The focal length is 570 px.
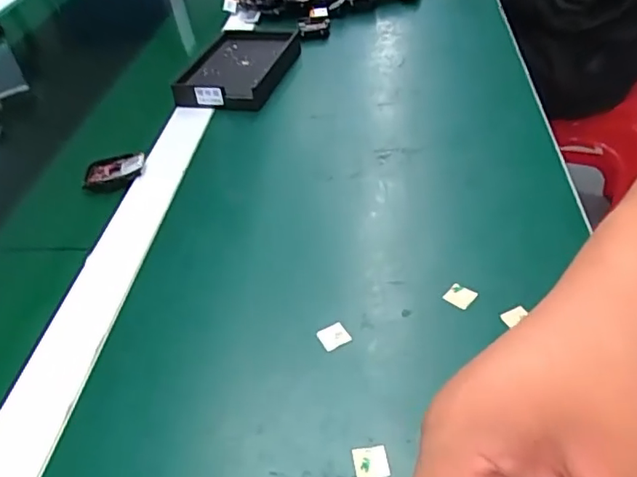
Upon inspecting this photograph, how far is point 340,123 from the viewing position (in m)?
0.492

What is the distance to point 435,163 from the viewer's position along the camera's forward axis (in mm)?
441

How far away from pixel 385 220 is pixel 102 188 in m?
0.237

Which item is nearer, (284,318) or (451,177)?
(284,318)

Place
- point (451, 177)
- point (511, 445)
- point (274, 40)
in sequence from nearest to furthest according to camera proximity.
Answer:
1. point (511, 445)
2. point (451, 177)
3. point (274, 40)

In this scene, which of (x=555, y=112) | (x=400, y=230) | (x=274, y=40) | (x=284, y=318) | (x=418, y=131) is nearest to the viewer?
(x=284, y=318)

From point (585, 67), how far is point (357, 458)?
0.909 m

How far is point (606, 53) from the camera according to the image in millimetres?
944

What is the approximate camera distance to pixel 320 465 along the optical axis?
10.50 inches

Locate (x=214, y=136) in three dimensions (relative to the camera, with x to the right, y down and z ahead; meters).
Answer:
(-0.096, -0.094, 0.523)

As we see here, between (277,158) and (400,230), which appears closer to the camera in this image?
(400,230)

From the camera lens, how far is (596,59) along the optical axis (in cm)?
94.9

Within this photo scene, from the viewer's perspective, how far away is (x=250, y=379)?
309 mm

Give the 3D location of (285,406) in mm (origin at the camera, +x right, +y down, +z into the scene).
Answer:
(-17, 87, 294)

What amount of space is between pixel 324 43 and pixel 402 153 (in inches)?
9.85

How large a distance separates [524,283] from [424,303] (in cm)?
6.2

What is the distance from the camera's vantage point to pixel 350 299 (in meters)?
0.344

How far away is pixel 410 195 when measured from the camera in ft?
1.364

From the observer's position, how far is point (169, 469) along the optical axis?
0.273m

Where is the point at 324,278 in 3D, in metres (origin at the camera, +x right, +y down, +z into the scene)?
(0.004, 0.026, 0.359)

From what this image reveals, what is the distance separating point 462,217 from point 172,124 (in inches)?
12.13

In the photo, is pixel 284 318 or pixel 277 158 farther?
pixel 277 158

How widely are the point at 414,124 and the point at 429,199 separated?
10.5cm
